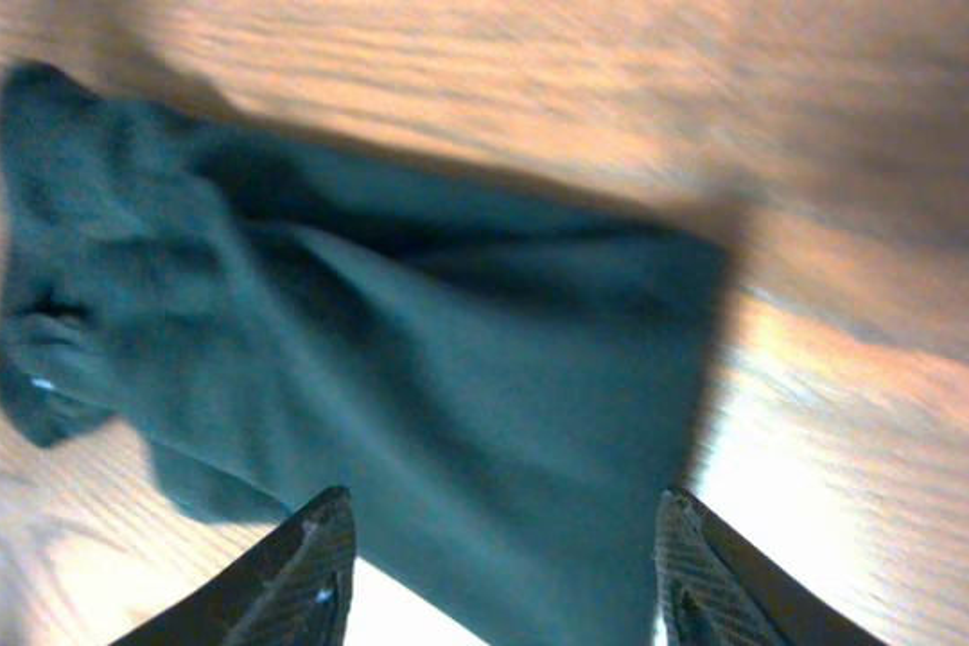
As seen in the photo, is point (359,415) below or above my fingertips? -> above
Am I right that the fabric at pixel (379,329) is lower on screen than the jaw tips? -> no
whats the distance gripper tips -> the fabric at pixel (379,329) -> 11.5 cm
